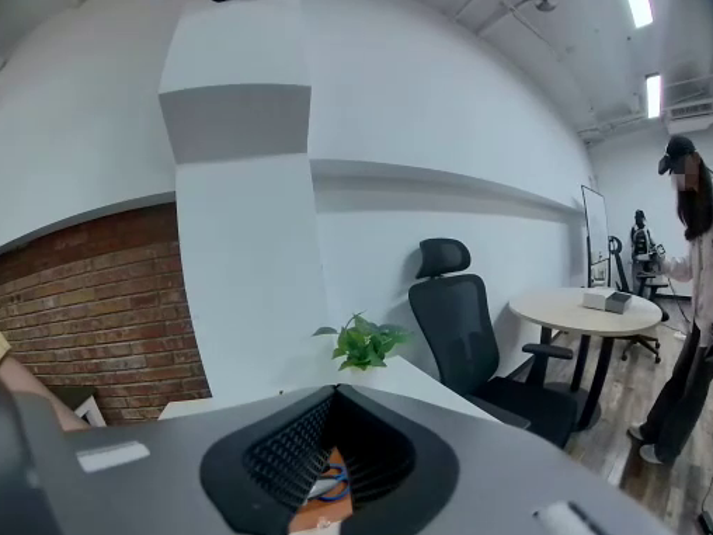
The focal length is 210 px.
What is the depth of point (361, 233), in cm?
87.2
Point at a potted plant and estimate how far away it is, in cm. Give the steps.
Location: (364, 344)
Endpoints: (333, 354), (401, 327)
Size in the image = sqrt((401 - 333)**2 + (354 - 327)**2) = 73 px
Real size ~ 19.5 cm
Distance from the camera = focal length * real size / size in the image = 210 * 19.5 / 73 = 56.1 cm
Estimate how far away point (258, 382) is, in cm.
60.1
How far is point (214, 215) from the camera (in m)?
0.532
